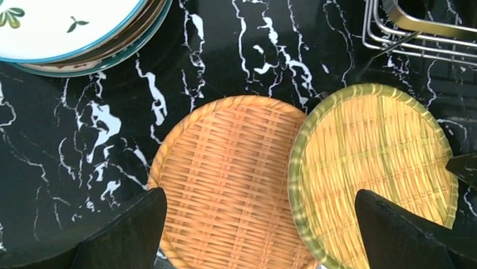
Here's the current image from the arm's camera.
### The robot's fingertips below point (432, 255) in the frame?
No.

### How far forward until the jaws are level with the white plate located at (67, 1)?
7.0 in ahead.

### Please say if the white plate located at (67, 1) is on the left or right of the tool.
Left for the white plate located at (67, 1).

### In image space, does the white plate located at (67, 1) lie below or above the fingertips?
In the shot, the white plate located at (67, 1) is above the fingertips.

